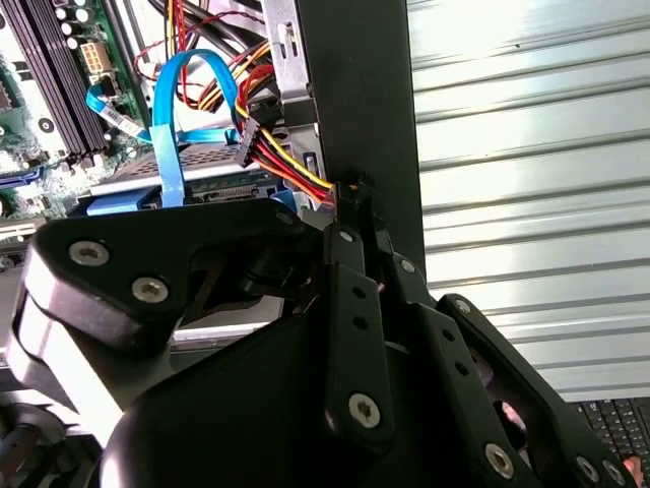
### Can you tell if the surface at (163,132) is closer to the camera than the surface at (452,358)?
a: Yes b: No
b

### dist the surface at (341,20) to the surface at (452,358)?
a: 243 mm b: 111 mm
b

### In this picture, how far from the camera is the surface at (99,399)?
a: 112 mm b: 37 mm c: 196 mm d: 64 mm
d

### Camera distance of the surface at (119,189)?
a: 90 mm b: 194 mm c: 902 mm d: 419 mm
b

### Estimate how far from the lens the surface at (295,136) is.
a: 98 mm b: 157 mm
b

### Estimate the distance from the camera to the surface at (341,20).
a: 132 mm b: 262 mm
a

### How far is the surface at (495,169) from where the picture was taken?
a: 329 mm b: 222 mm
a

